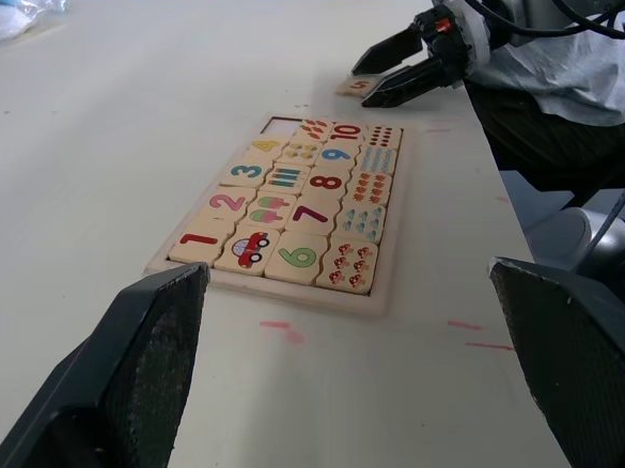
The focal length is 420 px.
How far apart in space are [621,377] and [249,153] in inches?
11.13

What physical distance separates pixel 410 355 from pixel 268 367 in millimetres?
62

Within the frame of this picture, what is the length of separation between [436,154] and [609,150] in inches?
30.57

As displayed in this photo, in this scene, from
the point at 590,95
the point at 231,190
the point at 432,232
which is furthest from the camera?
the point at 590,95

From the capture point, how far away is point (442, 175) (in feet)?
0.958

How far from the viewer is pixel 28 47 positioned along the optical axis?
0.542 meters

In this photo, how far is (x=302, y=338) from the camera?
0.192 m

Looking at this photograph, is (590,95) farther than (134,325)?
Yes

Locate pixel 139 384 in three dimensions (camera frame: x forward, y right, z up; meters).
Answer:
(0.064, -0.027, -0.023)

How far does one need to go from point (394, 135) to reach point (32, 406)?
312 millimetres

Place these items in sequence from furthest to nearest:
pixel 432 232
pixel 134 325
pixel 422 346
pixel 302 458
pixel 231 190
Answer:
pixel 231 190 > pixel 432 232 > pixel 422 346 > pixel 302 458 > pixel 134 325

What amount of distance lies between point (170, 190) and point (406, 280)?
167 mm

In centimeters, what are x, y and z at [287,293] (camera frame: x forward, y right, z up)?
(21.1, -1.2, -3.0)

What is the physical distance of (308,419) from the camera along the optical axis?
16.4 centimetres

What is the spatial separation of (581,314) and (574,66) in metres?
0.963

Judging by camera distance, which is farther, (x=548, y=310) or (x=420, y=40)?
(x=420, y=40)

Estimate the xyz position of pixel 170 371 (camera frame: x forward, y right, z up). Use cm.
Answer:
(7.7, -2.6, -2.5)

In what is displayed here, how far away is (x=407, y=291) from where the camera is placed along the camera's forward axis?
21.3 centimetres

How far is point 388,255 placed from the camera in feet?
0.755

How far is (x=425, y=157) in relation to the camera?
1.020 ft

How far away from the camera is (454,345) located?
0.617 ft

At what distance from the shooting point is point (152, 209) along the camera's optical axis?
26.7cm

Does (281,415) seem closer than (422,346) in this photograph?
Yes
